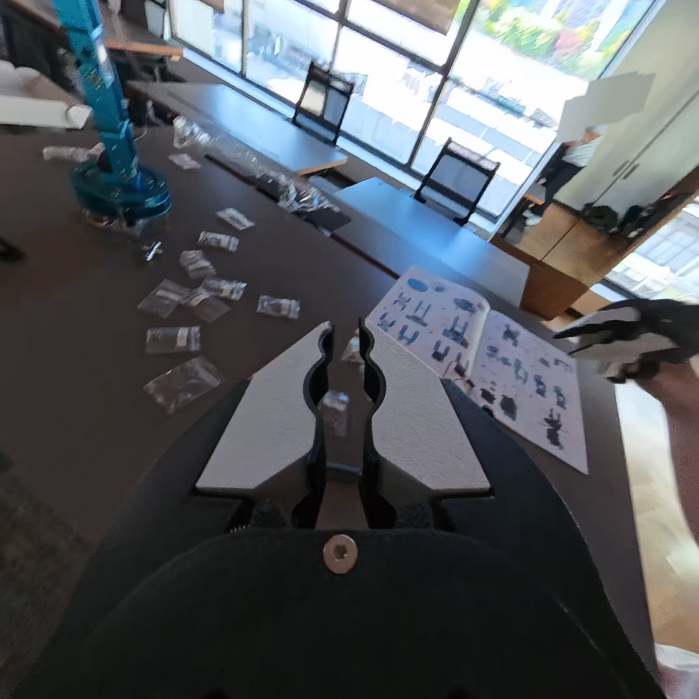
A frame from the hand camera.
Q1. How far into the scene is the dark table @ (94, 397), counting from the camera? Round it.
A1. approximately 0.3 metres

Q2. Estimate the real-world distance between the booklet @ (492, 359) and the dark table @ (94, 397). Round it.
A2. approximately 0.6 metres

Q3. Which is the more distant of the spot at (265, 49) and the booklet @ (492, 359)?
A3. the spot at (265, 49)

